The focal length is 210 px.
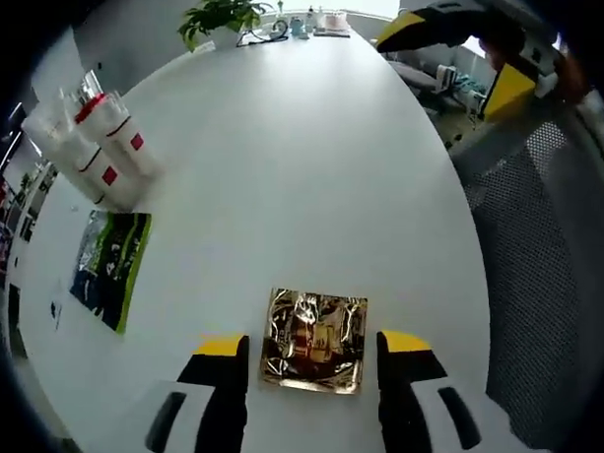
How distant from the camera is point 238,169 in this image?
0.187 m

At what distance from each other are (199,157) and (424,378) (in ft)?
0.846

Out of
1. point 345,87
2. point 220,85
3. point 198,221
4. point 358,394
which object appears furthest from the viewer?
point 220,85

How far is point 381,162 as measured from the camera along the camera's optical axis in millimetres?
184

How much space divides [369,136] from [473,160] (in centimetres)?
12.7

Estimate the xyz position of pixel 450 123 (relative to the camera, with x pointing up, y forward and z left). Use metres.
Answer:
(0.988, 1.386, -1.350)

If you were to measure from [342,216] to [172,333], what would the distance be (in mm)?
157

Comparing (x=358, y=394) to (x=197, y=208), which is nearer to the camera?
(x=358, y=394)

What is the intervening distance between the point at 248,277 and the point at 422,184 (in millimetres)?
170

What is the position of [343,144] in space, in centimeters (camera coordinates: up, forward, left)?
(8.4, 19.8, -4.1)

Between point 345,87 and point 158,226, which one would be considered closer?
point 158,226

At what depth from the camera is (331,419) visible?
8.7 centimetres

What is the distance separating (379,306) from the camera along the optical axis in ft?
0.401

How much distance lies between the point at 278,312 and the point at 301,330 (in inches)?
0.70

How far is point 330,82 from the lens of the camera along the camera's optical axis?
0.286 metres

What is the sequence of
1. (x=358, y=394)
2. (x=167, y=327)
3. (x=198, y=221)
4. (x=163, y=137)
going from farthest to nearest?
(x=163, y=137) → (x=198, y=221) → (x=167, y=327) → (x=358, y=394)

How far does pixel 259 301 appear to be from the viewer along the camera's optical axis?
0.420 ft

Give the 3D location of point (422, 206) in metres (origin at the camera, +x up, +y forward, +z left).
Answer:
(0.019, 0.158, -0.103)

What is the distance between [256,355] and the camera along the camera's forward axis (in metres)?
0.111

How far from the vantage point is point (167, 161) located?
8.16 inches

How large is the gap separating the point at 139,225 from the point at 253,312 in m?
0.147

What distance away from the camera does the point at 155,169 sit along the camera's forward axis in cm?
20.4

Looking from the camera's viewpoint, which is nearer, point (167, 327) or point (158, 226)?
point (167, 327)
